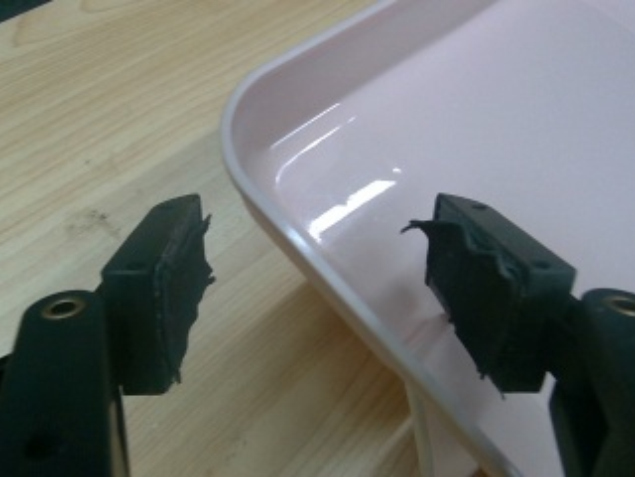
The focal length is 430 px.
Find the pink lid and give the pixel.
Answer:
(507,150)

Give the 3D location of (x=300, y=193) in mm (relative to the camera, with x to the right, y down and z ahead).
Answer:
(-6, -15, 142)

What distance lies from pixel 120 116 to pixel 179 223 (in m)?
0.15

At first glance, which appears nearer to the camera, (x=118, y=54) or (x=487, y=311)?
(x=487, y=311)

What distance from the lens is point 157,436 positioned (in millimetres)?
167

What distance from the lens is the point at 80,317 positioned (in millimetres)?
68

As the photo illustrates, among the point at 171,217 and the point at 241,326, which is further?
the point at 241,326

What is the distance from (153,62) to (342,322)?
0.17 metres

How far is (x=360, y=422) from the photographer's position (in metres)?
0.18

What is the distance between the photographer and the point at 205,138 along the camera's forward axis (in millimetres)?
220

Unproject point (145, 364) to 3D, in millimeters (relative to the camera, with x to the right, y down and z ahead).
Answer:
(-32, 24, 78)

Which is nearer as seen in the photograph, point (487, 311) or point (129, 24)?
point (487, 311)

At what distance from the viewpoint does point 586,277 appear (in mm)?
157

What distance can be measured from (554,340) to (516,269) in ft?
0.05

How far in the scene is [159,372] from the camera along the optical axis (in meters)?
0.08

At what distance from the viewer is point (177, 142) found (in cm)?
21.6

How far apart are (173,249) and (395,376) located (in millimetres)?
142

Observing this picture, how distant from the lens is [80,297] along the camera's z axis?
72 millimetres
